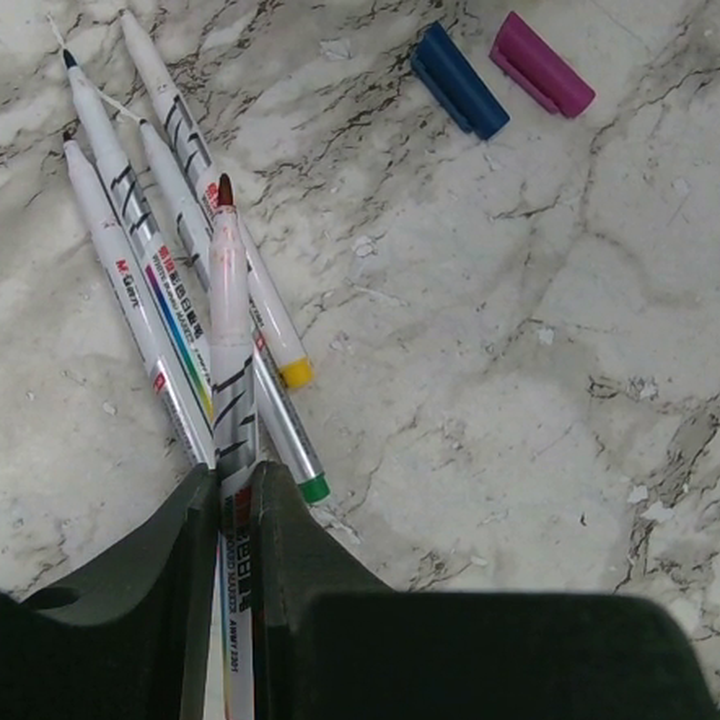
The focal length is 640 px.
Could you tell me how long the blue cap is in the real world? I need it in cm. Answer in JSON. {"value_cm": 4.0}
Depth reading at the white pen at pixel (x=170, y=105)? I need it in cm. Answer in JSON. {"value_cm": 19.4}
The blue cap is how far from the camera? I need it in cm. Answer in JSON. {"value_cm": 21.2}
